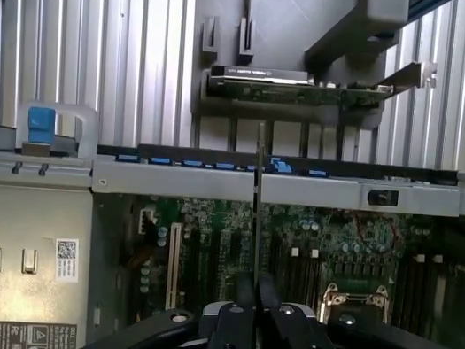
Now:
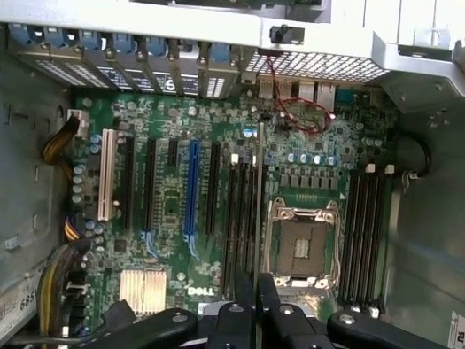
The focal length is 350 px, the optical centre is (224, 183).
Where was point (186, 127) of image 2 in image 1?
[247, 219]
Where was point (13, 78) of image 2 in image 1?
[111, 209]
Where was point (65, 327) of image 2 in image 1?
out of view
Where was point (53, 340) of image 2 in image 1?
out of view
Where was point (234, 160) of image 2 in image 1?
[294, 254]
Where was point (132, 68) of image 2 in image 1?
hidden
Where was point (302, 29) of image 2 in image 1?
[396, 192]
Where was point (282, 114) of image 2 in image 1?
hidden
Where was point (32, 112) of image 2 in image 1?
[118, 228]
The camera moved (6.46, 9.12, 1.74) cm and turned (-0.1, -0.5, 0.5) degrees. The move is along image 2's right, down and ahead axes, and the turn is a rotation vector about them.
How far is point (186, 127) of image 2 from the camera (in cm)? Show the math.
Match in image 1: (247, 219)
Lens distortion: small
With the camera's turn undone = (247, 219) rotated by (0.1, 0.5, -0.5) degrees = (250, 218)
Parallax in y = 218 - 127 = 91 px
Pixels from centre = 218 - 183 = 35 px
Depth = (focal length * move down - pixels from centre * move ahead) / parallax = (350 * 9.12 - 35 * 1.74) / 91 = (3192 - 60.9) / 91 = 3131.1 / 91 = 34.4 cm
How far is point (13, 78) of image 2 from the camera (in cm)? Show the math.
Match in image 1: (111, 209)
Lens distortion: small
With the camera's turn undone = (111, 209) rotated by (0.1, 0.5, -0.5) degrees = (115, 209)
Parallax in y = 209 - 78 = 131 px
Pixels from centre = 209 - 183 = 26 px
Depth = (focal length * move down - pixels from centre * move ahead) / parallax = (350 * 9.12 - 26 * 1.74) / 131 = (3192 - 45.24) / 131 = 3146.76 / 131 = 24.0 cm
